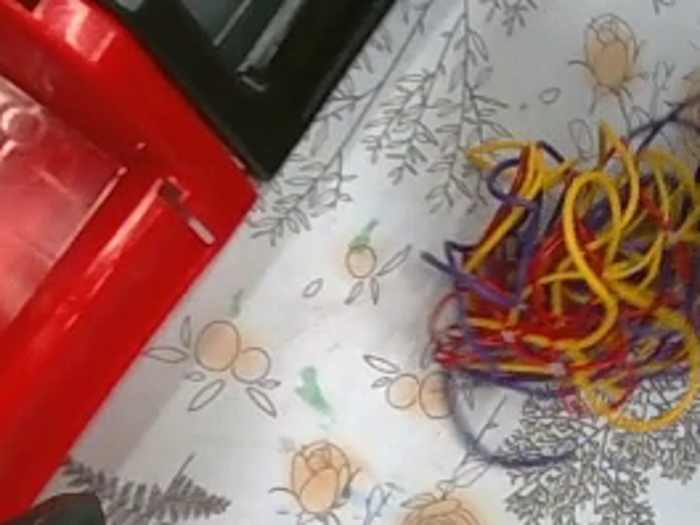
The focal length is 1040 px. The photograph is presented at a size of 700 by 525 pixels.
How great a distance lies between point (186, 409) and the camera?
0.862 feet

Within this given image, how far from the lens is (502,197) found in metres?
0.28

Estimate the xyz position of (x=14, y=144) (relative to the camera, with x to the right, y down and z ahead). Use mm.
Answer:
(-77, -26, 250)

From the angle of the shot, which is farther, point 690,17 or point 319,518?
point 690,17

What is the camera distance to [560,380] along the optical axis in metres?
0.29

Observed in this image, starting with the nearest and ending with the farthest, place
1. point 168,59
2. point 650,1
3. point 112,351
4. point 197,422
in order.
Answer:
point 168,59
point 112,351
point 197,422
point 650,1

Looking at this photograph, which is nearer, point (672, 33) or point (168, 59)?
point (168, 59)

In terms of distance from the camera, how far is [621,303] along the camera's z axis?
0.28 m

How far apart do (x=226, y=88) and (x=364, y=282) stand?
0.08m

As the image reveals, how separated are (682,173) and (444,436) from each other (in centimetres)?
10.2

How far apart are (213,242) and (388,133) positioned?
2.63 inches

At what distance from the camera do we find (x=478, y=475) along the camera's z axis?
11.16 inches

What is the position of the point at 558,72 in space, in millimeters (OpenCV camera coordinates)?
(57, -51, 287)

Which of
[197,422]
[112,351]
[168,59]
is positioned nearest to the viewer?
[168,59]

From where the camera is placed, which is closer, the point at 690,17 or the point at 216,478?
the point at 216,478

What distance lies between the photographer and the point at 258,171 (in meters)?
0.23

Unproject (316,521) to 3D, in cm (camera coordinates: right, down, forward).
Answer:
(-0.9, 6.9, 27.2)

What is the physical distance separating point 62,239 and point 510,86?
0.401 ft

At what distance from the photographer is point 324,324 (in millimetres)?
272

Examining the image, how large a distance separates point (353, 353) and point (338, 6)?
0.09 metres

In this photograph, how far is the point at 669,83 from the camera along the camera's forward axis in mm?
296

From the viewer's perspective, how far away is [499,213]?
28.2 centimetres

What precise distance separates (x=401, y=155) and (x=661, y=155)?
0.08 metres
